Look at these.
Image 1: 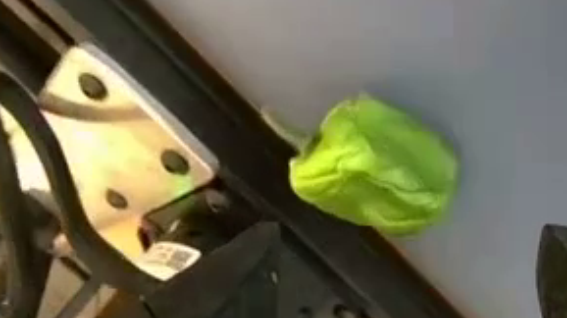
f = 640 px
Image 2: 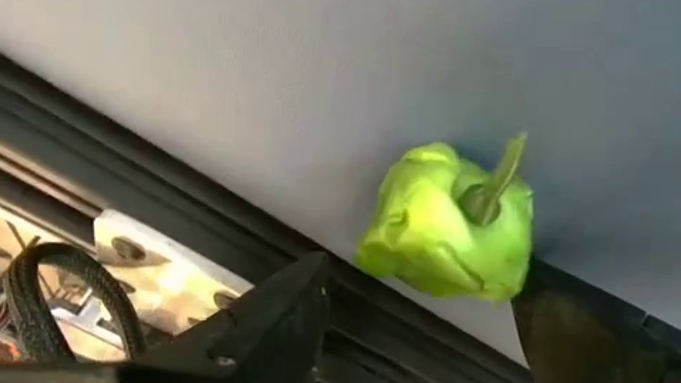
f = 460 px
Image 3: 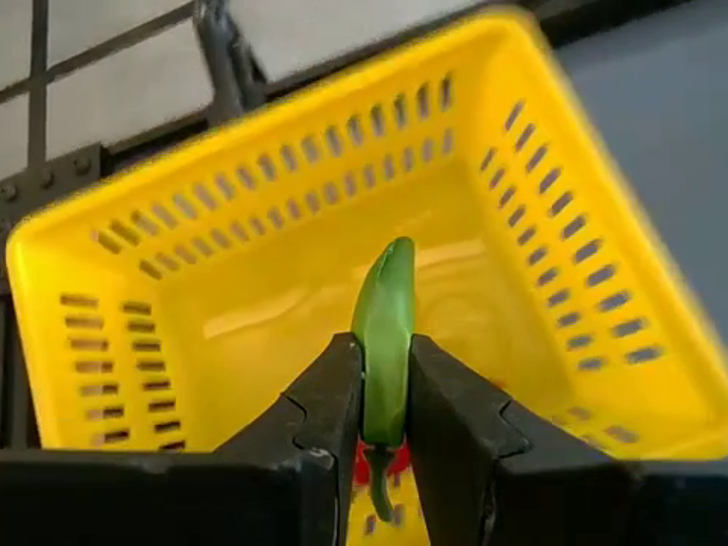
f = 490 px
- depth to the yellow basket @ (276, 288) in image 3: 17.9 cm.
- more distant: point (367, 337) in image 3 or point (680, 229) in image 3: Point (680, 229) in image 3.
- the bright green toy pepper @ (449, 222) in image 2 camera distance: 8.1 cm.
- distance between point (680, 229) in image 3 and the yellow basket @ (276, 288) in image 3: 13.7 cm.
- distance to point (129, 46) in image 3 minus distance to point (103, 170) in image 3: 124.6 cm.
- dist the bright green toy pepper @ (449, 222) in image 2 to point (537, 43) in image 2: 3.4 cm.
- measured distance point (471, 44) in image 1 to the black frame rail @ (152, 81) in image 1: 8.6 cm.
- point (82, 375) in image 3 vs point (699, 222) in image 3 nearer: Point (82, 375) in image 3.
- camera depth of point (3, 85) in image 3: 152.1 cm.
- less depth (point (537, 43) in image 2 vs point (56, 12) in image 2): Point (537, 43) in image 2.
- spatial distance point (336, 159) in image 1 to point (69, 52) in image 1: 8.0 cm.
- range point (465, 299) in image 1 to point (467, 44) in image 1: 10.4 cm.
